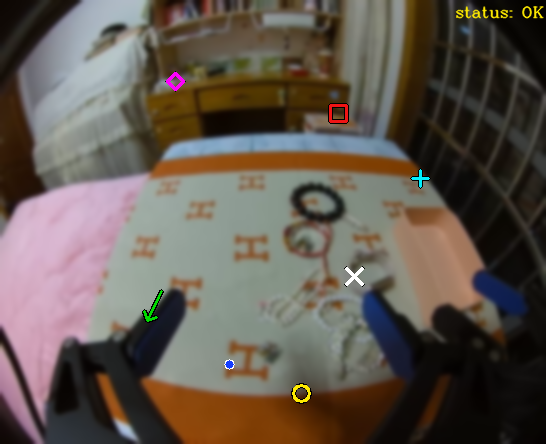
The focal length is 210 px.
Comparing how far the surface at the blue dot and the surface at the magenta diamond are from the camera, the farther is the surface at the magenta diamond.
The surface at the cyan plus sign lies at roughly 402 millimetres from the camera.
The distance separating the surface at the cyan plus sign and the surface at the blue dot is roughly 533 millimetres.
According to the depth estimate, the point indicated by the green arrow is 75 millimetres from the camera.
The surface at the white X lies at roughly 256 millimetres from the camera.
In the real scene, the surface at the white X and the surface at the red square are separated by 1076 millimetres, point to point.
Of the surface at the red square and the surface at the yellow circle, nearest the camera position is the surface at the yellow circle.
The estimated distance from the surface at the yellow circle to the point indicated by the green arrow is 181 millimetres.
